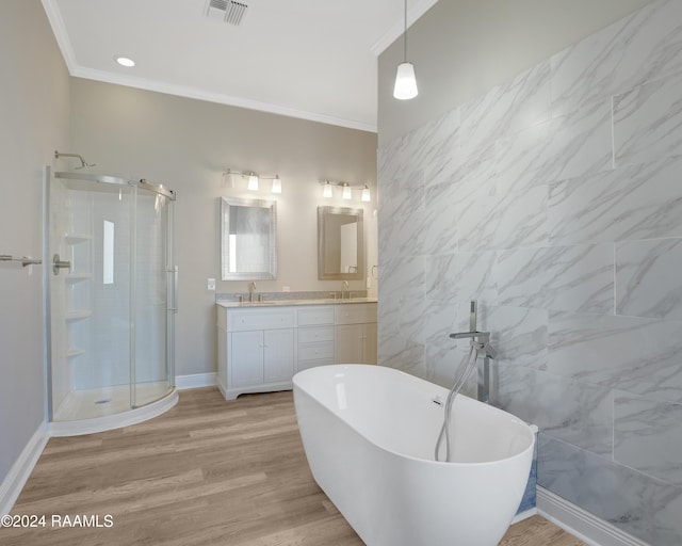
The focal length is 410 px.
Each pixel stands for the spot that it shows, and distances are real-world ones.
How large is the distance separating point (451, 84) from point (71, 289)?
3.20 metres

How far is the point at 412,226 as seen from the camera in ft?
9.41

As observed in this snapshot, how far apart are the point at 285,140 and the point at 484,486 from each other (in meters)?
3.98

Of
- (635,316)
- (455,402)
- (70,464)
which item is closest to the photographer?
(635,316)

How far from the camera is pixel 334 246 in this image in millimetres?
4746

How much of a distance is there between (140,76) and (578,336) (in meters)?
4.08

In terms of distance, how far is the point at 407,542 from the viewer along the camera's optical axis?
1438 mm

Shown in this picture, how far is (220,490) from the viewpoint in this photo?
7.22 ft

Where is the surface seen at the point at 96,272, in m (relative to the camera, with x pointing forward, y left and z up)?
(3.26, 1.95, 0.00)

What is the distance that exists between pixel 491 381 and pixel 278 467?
4.40 feet

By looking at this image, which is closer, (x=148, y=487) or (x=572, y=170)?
(x=572, y=170)

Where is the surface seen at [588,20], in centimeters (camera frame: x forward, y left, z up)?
(178, -108, 109)

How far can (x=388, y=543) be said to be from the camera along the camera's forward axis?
153 cm

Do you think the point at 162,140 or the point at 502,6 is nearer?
the point at 502,6

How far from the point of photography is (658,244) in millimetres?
1532

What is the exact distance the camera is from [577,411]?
182cm

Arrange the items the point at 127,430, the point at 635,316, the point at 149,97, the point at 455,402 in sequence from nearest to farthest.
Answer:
the point at 635,316 < the point at 455,402 < the point at 127,430 < the point at 149,97

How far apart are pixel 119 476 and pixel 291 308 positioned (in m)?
1.98

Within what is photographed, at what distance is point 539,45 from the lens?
200 cm

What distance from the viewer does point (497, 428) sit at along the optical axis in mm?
1768

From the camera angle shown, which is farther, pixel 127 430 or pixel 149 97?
pixel 149 97

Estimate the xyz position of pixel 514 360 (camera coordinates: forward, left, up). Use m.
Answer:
(2.13, -0.90, -0.46)

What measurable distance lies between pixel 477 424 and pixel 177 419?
2.40 m
